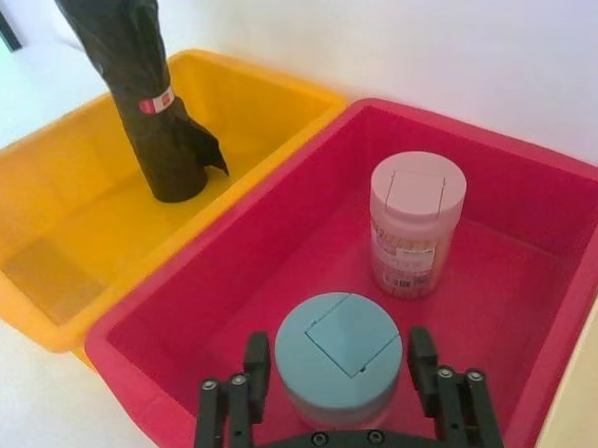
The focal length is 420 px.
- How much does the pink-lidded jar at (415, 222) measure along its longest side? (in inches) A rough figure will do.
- 3 inches
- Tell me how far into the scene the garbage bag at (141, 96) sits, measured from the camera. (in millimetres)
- 265 millimetres
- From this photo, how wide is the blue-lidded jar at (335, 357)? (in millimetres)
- 47 millimetres
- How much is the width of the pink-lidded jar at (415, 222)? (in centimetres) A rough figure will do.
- 5 centimetres
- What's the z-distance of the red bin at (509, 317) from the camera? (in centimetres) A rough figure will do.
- 25 centimetres
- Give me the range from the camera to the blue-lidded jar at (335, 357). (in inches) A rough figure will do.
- 6 inches
